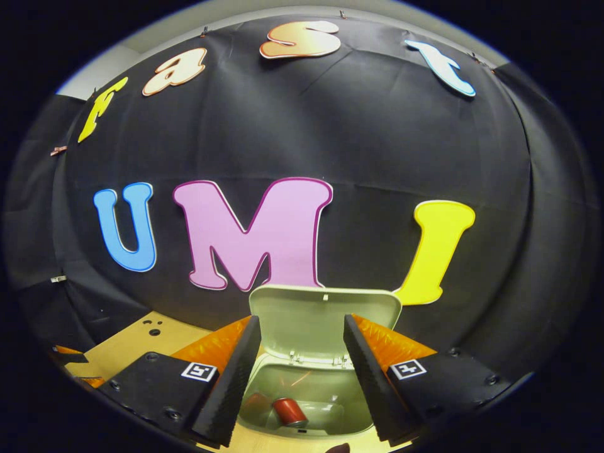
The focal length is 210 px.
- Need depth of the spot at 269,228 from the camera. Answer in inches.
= 15.2
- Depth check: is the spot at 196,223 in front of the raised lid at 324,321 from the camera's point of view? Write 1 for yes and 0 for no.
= 0
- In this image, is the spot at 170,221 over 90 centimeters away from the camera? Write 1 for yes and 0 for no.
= 0
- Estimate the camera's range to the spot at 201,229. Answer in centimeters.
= 40.4
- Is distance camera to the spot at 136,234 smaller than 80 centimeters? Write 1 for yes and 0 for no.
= 1
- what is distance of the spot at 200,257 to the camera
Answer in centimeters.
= 42.8
